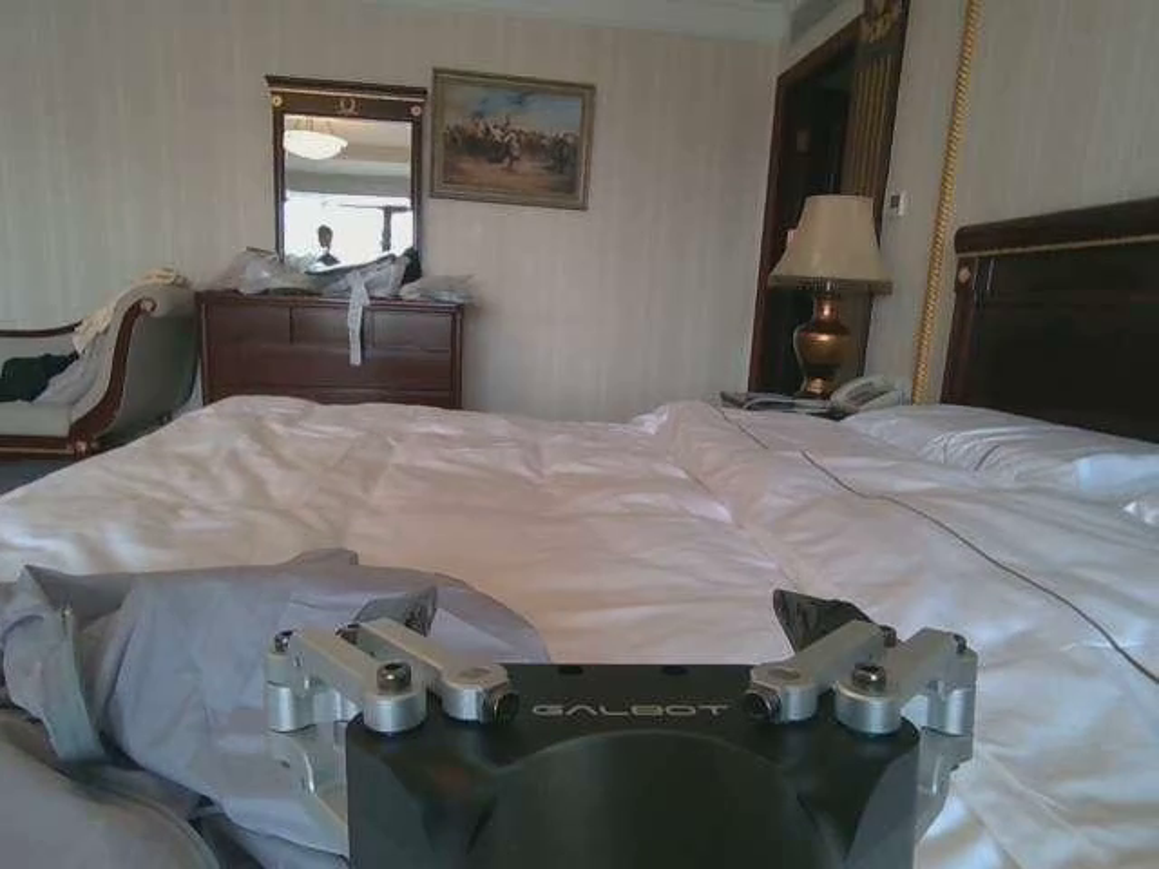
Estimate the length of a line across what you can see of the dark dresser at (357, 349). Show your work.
Physical size ≈ 115.2 cm
Edges: (202, 346), (461, 352)
Size in the image = √((461 − 202)² + (352 − 346)²) = 259 px
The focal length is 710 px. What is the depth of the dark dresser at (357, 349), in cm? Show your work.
Depth = focal length × physical size ÷ size in the image = 710 × 115.2 ÷ 259 = 315.8 cm
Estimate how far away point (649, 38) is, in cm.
358.4
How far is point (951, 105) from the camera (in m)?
2.29
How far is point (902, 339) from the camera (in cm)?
251.6
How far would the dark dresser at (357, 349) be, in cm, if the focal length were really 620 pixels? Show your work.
Depth = focal length × physical size ÷ size in the image = 620 × 115.2 ÷ 259 = 275.8 cm
